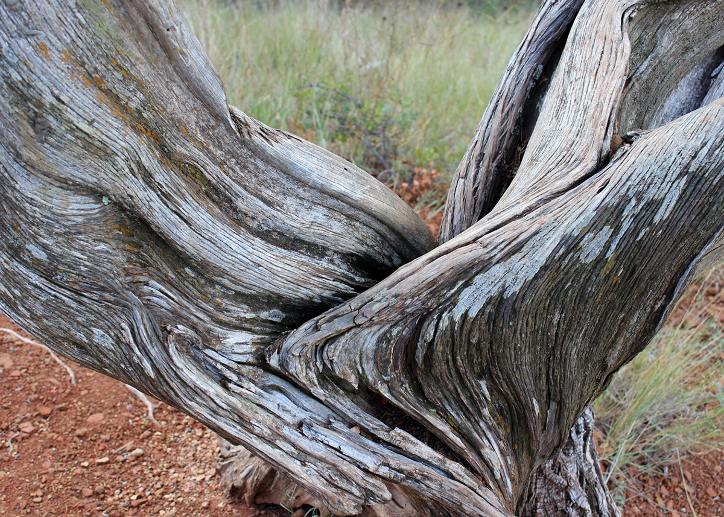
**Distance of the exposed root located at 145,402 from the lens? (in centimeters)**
119 centimeters

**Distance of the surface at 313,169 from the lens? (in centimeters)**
82 centimeters

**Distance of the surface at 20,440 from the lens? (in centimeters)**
106 centimeters

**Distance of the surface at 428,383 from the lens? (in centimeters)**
80 centimeters

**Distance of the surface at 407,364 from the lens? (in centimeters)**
80 centimeters

